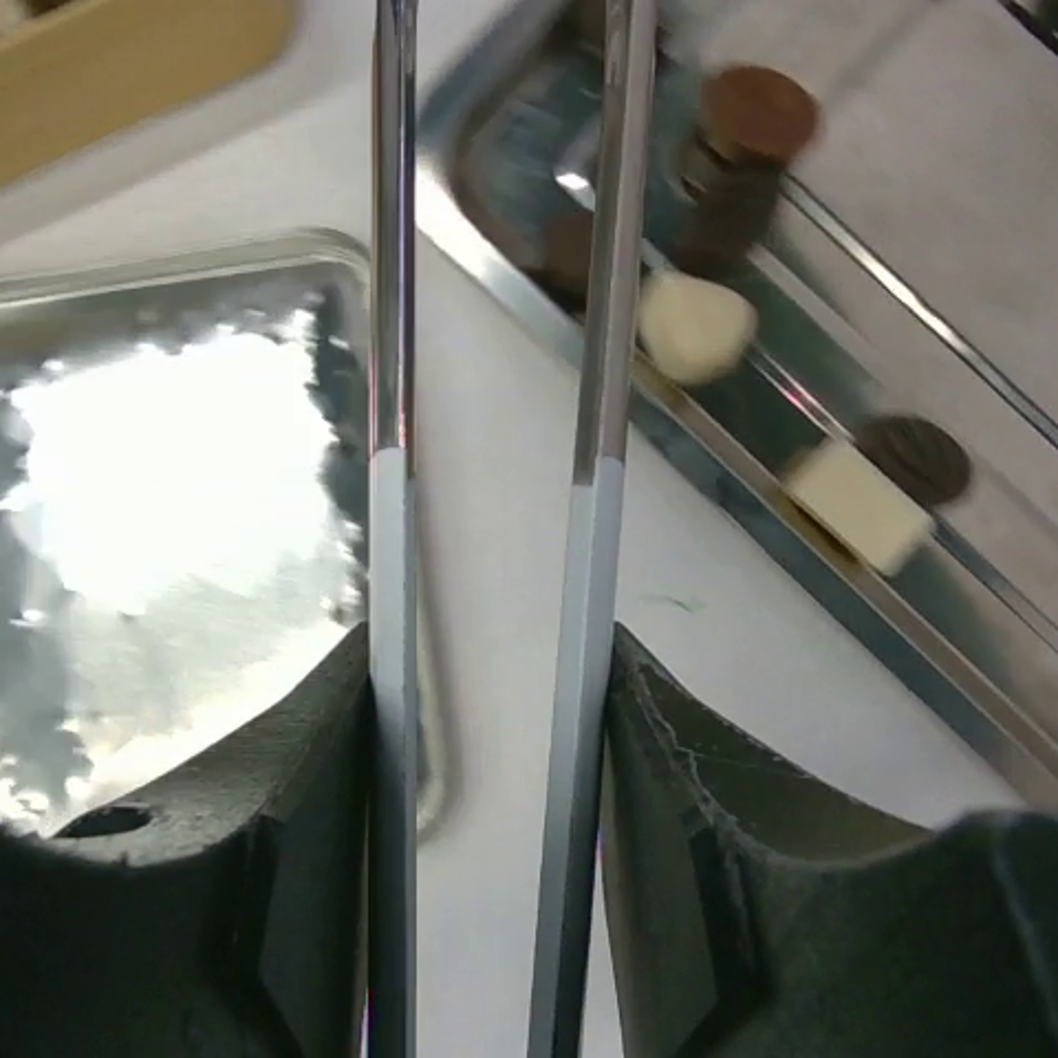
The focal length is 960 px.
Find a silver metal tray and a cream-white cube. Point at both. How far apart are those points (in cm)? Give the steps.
Silver metal tray: pixel (80, 439), depth ≈ 28.8 cm
Cream-white cube: pixel (845, 494), depth ≈ 26.6 cm
Gap across the image ≈ 22.5 cm
Depth gap = 28.8 − 26.6 = 2.2 cm
Total distance = √(gap across the image² + depth gap²) = √(22.5² + 2.2²) = 22.6 cm
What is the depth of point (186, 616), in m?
0.285
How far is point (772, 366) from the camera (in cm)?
28.2
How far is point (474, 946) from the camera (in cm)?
28.2
